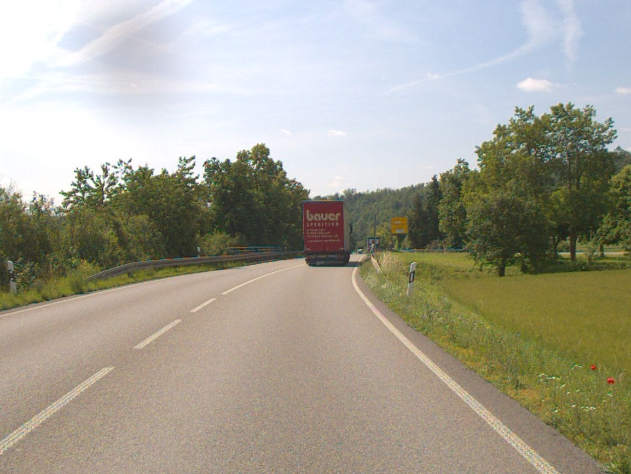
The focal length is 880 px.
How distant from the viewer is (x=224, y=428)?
6968 mm

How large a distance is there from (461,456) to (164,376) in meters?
4.17

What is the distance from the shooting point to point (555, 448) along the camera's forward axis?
6.56m

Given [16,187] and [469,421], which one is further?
[16,187]

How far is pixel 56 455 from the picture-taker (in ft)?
20.3

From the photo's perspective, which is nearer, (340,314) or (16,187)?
(340,314)

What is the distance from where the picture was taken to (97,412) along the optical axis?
7.55m

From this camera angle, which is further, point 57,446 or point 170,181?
point 170,181

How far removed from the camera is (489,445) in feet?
21.5

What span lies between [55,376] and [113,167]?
47932 mm

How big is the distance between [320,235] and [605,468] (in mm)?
48575

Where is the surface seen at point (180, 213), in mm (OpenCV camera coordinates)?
(-8231, -1368, 53734)

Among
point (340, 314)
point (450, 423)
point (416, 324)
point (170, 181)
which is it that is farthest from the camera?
point (170, 181)

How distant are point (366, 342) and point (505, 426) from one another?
19.3 ft

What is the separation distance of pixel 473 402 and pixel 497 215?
61.9 m

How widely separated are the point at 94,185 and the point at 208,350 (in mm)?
46951

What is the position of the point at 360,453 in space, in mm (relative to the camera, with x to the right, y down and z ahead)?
(315, 1448, 6237)

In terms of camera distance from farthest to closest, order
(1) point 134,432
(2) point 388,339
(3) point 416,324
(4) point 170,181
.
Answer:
(4) point 170,181 → (3) point 416,324 → (2) point 388,339 → (1) point 134,432

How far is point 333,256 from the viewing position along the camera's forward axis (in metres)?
54.7

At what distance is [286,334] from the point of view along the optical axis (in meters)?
13.8

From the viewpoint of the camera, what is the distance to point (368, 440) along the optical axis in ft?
22.0

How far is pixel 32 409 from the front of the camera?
766 cm

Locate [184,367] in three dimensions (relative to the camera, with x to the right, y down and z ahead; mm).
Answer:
(-1510, 1429, 10143)
